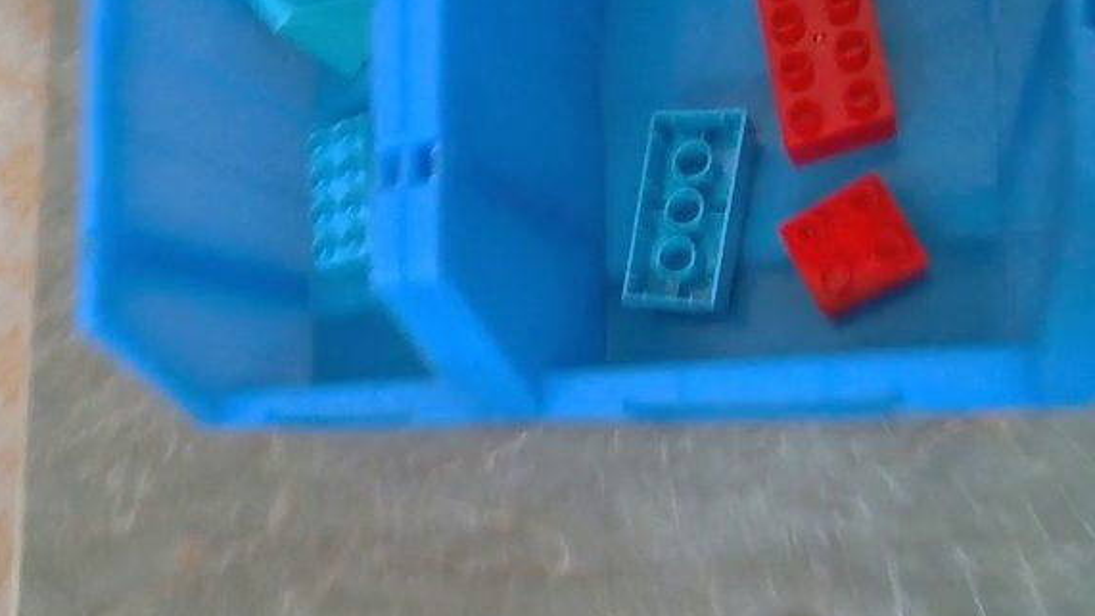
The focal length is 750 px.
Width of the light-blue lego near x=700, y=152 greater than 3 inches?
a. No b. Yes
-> a
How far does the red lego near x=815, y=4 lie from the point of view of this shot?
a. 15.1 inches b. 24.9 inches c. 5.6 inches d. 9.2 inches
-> d
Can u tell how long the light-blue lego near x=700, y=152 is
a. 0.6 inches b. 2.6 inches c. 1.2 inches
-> b
